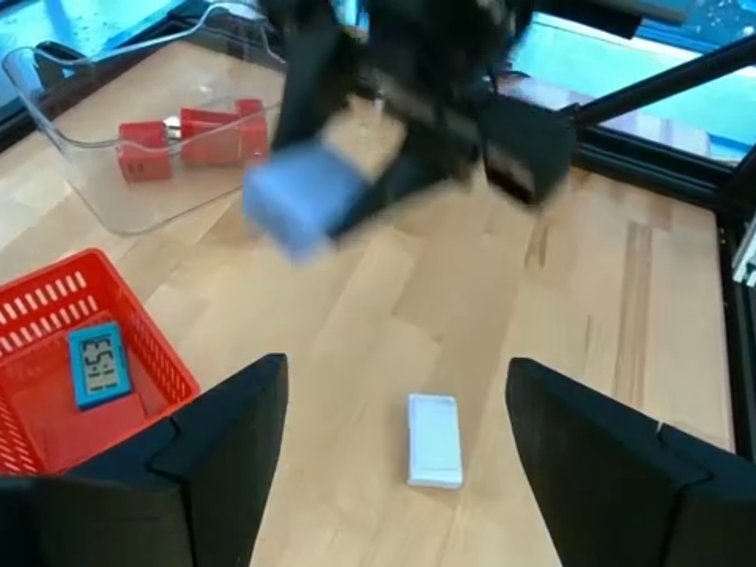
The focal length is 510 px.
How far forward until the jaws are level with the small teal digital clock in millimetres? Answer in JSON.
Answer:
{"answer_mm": 218}
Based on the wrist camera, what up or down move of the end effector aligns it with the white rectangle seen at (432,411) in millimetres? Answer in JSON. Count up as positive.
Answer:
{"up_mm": -152}
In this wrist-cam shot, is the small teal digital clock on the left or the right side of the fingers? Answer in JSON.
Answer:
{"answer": "left"}
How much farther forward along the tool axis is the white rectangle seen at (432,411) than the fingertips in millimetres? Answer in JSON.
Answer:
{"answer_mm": 217}
